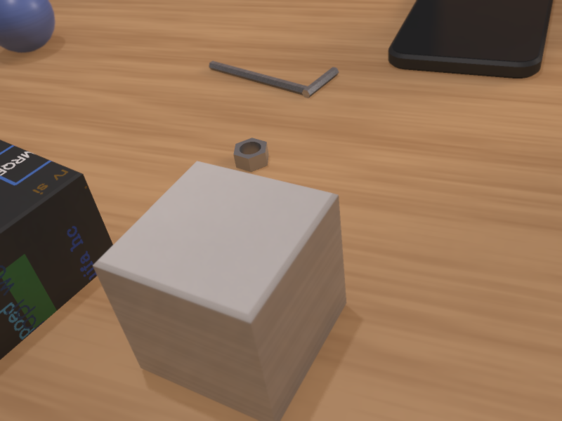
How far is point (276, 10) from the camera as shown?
358 mm

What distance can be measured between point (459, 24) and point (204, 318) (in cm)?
22.8

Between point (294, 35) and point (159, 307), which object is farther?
point (294, 35)

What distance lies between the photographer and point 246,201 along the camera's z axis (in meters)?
0.152

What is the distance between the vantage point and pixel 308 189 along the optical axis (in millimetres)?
152

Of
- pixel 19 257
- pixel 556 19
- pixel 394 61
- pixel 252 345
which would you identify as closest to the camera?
pixel 252 345

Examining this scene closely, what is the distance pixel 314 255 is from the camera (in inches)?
5.73

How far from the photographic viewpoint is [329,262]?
157mm

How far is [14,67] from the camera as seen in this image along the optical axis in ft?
1.120

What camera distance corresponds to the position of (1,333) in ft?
0.575

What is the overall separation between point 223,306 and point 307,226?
29 mm

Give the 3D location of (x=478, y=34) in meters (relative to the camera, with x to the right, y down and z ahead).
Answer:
(0.095, -0.085, 0.285)

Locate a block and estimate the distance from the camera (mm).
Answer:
(230, 285), 130 mm

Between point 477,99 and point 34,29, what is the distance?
244 mm

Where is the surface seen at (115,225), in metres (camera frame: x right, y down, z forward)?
(-0.062, 0.006, 0.221)

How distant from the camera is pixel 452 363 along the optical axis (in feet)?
0.523

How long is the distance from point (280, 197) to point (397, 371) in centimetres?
5.7

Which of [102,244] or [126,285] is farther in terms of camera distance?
[102,244]
